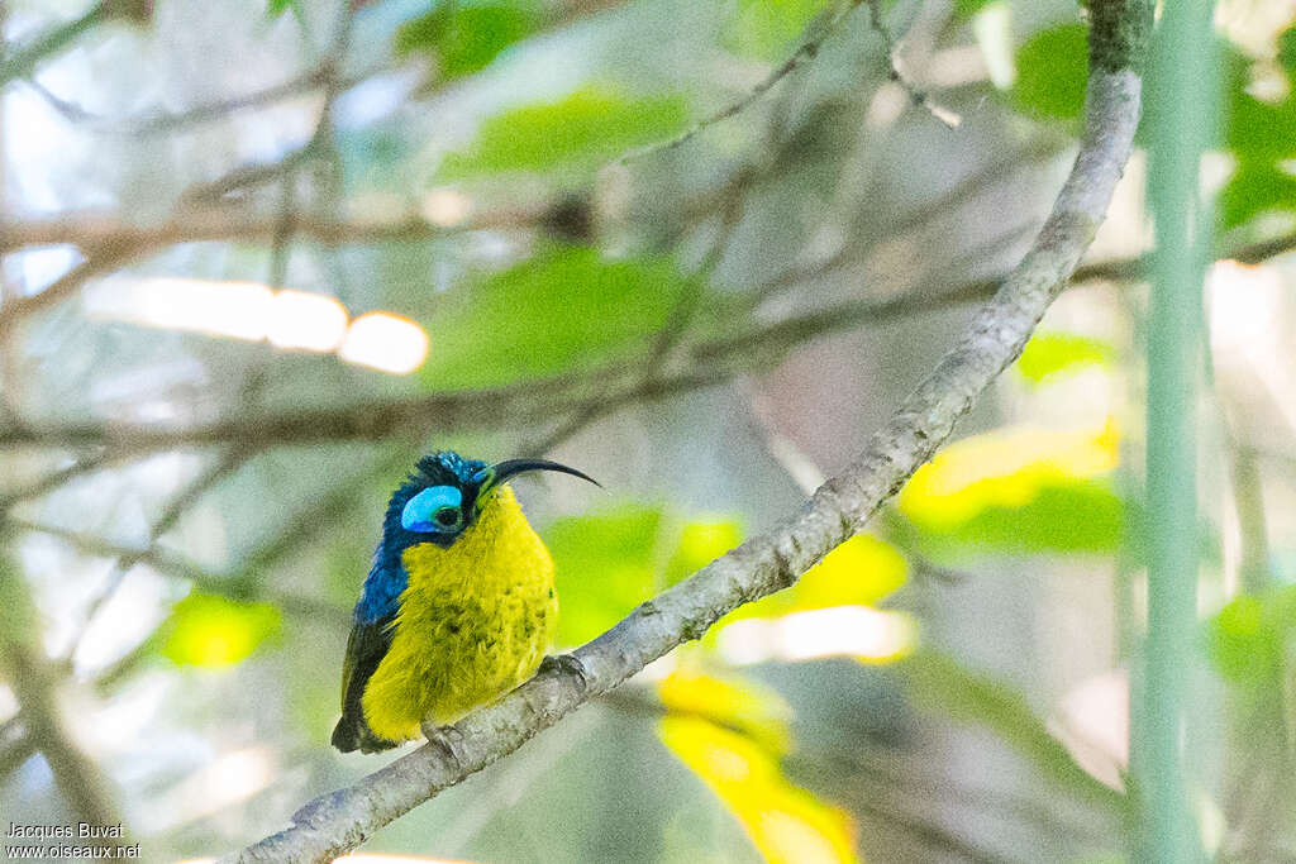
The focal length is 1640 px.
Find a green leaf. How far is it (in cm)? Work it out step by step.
Location: (549, 316)
Endpoints: (430, 353), (685, 277)
Apparent size = sqrt((685 - 430)^2 + (353 - 277)^2) = 266 px
Real size ≈ 9.0 cm
Depth = focal length * real size / apparent size = 1640 * 9.0 / 266 = 55.5 cm
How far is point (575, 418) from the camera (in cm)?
57.5
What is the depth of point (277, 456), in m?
0.577
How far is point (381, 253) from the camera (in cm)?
58.5
